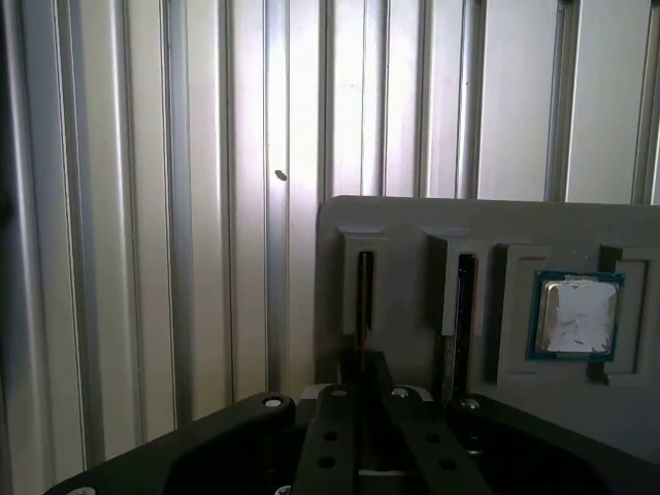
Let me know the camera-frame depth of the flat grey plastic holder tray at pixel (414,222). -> I'd estimate 0.164 m.
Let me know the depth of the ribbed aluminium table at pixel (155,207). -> I'd estimate 0.166 m.
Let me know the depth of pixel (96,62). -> I'd estimate 0.158 m.
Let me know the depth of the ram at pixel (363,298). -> I'd estimate 0.145 m.
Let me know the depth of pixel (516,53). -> I'd estimate 0.166 m.
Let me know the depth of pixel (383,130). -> I'd estimate 0.167 m.
